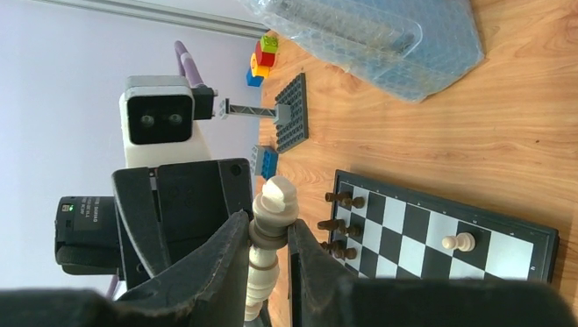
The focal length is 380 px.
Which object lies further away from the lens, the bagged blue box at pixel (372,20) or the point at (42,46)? The point at (42,46).
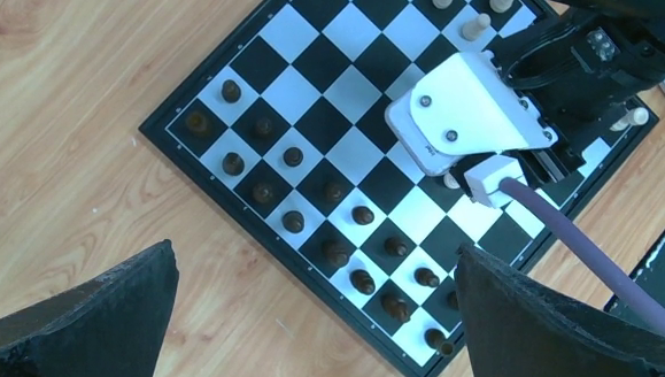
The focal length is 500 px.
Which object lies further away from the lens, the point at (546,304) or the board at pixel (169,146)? The board at pixel (169,146).
